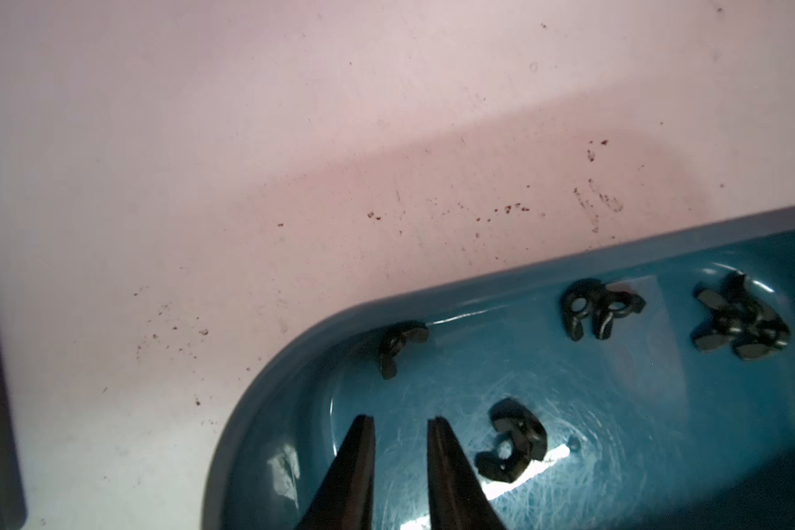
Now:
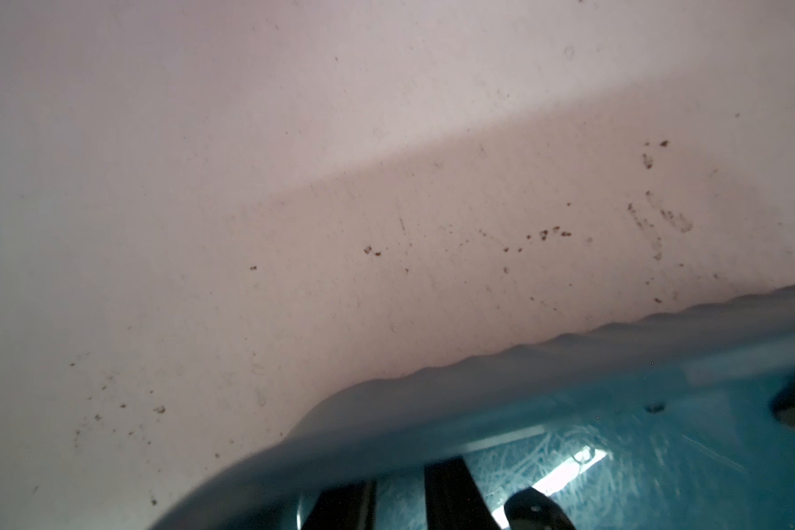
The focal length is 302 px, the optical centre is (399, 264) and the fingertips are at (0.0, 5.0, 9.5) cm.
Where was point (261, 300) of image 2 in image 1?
[286, 250]
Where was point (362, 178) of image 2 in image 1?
[367, 159]
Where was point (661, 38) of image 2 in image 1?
[606, 59]
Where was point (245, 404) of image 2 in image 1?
[271, 330]
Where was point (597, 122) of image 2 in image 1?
[553, 123]
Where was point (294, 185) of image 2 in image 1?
[314, 161]
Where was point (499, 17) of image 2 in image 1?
[479, 36]
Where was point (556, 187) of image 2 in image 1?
[519, 172]
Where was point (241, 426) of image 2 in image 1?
[267, 347]
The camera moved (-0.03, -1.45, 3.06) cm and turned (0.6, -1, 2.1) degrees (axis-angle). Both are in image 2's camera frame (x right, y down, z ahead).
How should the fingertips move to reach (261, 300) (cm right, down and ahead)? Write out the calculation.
Same point in image 1: (286, 250)
Lens distortion: small, but non-square pixels can throw off triangulation
Estimated depth ≈ 10.7 cm
Right of the camera = (x - centre x) * depth / focal length = (261 - 399) * 10.7 / 302 = -4.9 cm
Down from the camera = (y - centre y) * depth / focal length = (300 - 264) * 10.7 / 302 = 1.3 cm
Offset = (right, down, depth) - fingertips = (-4.9, 1.3, 10.7) - (0.0, 5.0, 9.5) = (-4.9, -3.7, 1.2) cm
Between the fingers? no
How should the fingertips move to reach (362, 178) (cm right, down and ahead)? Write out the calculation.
Same point in image 1: (367, 159)
Lens distortion: small, but non-square pixels can throw off triangulation
Estimated depth ≈ 11.0 cm
Right of the camera ≈ -1.4 cm
Down from the camera ≈ -2.9 cm
Offset = (right, down, depth) - fingertips = (-1.4, -2.9, 11.0) - (0.0, 5.0, 9.5) = (-1.4, -7.9, 1.5) cm
Between the fingers? no
